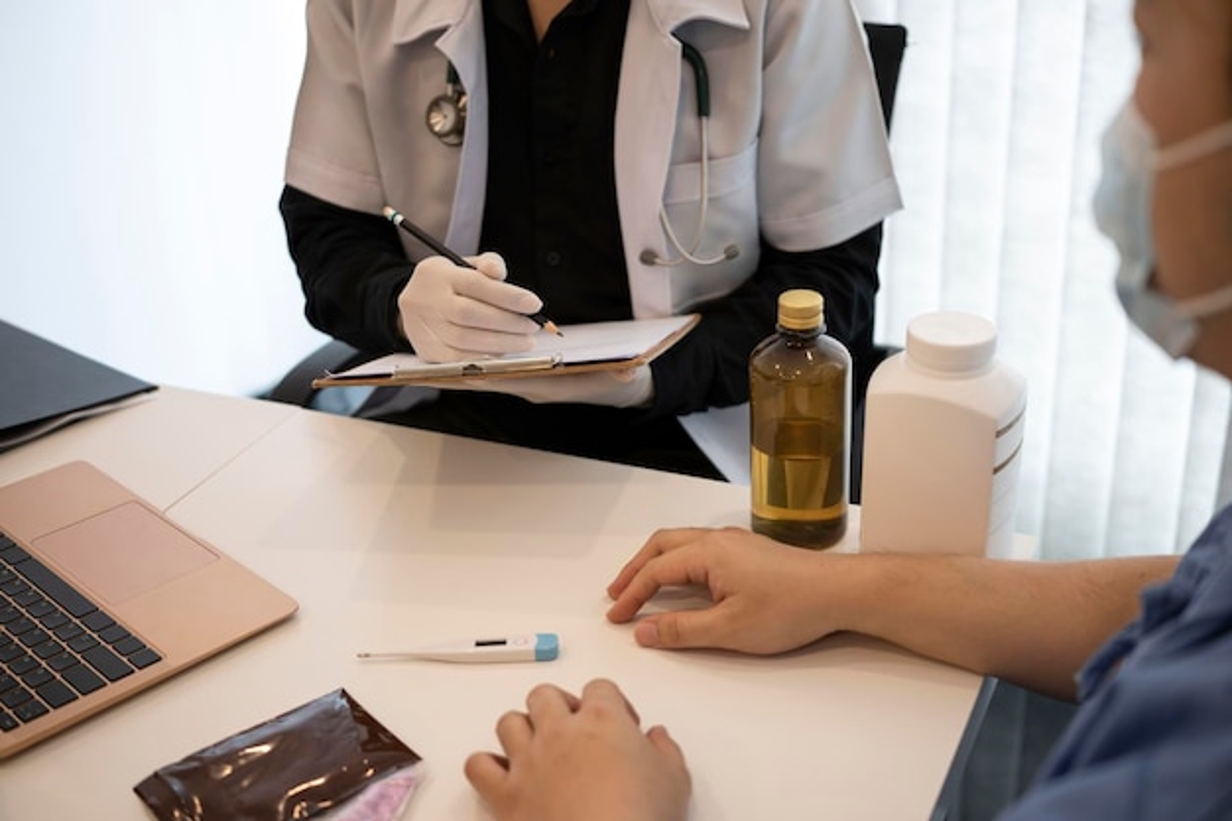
Q1. Depth of the white paper on clipboard at 534,361 from the viewer?
A1. 4.6 ft.

Q2. Estimate the camera's range to the amber glass bottle at 800,428.
A2. 4.6 ft.

Q3. Any idea how far the white pill bottle at 943,442 is from the white paper on clipboard at 534,361?
A3. 1.0 ft.

